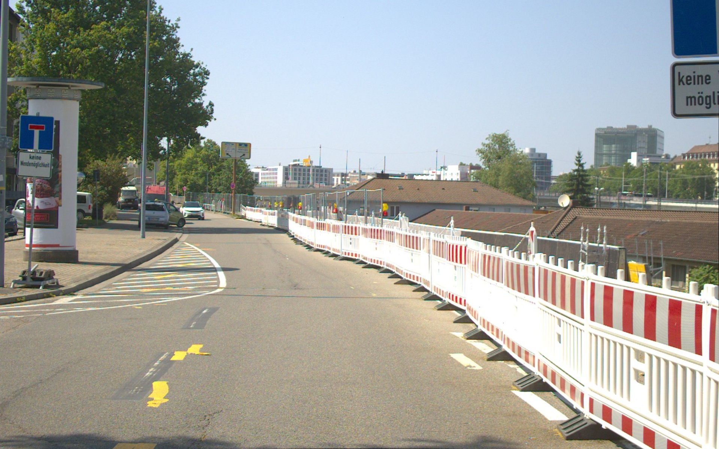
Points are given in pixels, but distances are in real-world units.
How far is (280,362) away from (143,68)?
5696 centimetres

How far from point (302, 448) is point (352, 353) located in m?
5.21

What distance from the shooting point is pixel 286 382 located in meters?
10.9

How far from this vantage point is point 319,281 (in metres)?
26.0

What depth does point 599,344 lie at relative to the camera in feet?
27.0

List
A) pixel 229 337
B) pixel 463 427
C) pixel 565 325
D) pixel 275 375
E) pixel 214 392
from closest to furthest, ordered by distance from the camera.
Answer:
1. pixel 463 427
2. pixel 565 325
3. pixel 214 392
4. pixel 275 375
5. pixel 229 337

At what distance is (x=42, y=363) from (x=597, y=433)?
617cm

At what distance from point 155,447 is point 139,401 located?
1992mm

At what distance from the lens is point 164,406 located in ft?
31.9

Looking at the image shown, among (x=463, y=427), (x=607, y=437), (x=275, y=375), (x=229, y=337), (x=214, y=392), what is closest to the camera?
(x=607, y=437)

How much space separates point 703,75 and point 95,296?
1570 centimetres

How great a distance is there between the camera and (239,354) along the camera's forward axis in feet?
43.4

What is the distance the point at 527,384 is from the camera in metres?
10.6

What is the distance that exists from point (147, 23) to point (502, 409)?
61.6 meters

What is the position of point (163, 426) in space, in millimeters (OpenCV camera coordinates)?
(-1331, 1411, 8822)

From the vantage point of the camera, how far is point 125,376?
11.4 m

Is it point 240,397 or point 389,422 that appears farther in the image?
point 240,397

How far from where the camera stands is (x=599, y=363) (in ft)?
26.9

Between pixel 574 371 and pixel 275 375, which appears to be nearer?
pixel 574 371

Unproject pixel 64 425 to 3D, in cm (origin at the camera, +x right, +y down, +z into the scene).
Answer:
(-201, 140, 880)

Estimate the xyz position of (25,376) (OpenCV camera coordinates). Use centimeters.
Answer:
(-290, 136, 1120)

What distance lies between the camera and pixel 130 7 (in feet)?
240
